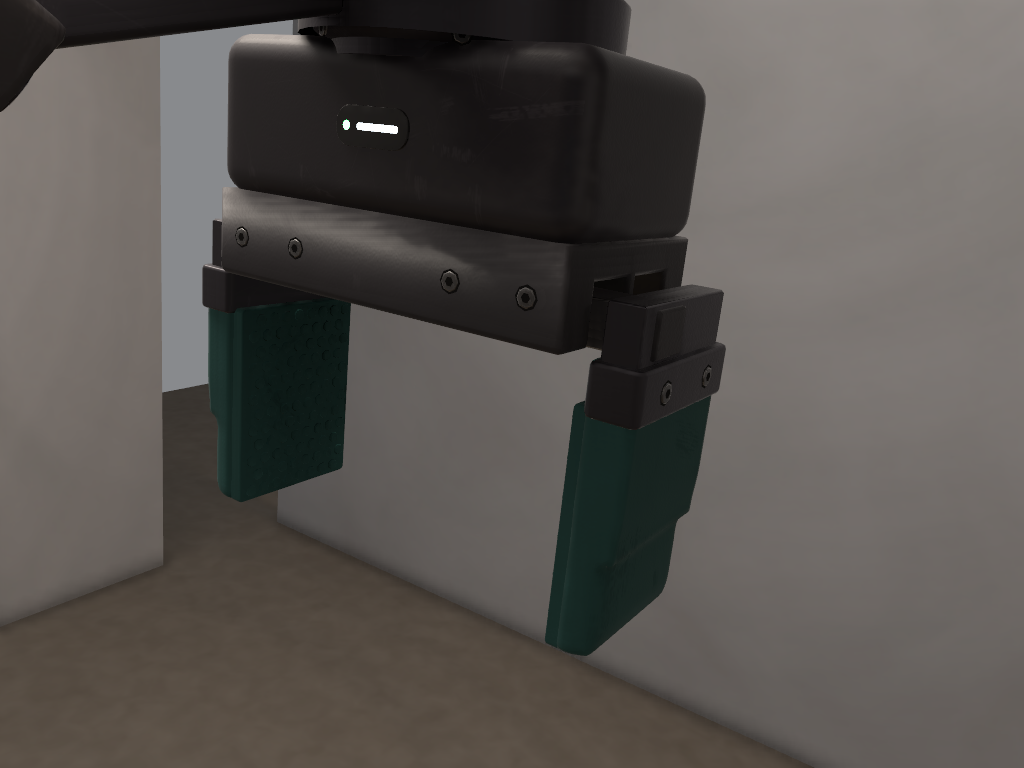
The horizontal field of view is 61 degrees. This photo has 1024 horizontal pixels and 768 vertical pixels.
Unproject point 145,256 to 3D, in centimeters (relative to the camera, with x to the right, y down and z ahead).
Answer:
(-67.0, -23.3, 158.0)

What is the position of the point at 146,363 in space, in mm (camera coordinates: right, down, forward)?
(-691, -39, 1633)

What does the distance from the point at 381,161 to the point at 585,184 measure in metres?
0.04

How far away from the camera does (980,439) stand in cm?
116.0

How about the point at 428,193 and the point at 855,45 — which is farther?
the point at 855,45

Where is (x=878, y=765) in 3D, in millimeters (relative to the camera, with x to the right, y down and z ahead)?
(557, 579, 1312)

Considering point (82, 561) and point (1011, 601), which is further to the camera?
point (82, 561)

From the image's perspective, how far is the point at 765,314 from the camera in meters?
1.29

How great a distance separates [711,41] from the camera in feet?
4.17

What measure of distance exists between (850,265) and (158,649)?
1286mm

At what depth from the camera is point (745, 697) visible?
55.84 inches

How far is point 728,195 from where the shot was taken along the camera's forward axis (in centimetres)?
129.6

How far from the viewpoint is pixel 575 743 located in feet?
4.49

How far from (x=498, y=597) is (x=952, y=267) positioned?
99.0 centimetres

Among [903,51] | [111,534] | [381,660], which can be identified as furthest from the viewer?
[111,534]

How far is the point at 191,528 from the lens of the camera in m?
1.94

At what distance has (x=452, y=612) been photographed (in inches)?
67.34

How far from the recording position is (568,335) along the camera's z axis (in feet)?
0.52

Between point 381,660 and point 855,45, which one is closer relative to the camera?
point 855,45

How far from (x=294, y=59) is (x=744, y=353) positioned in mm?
1212

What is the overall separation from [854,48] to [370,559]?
132.8cm

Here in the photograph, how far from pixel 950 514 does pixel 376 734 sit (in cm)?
90.6

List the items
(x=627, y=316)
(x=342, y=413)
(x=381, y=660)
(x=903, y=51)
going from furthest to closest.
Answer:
(x=381, y=660) → (x=903, y=51) → (x=342, y=413) → (x=627, y=316)
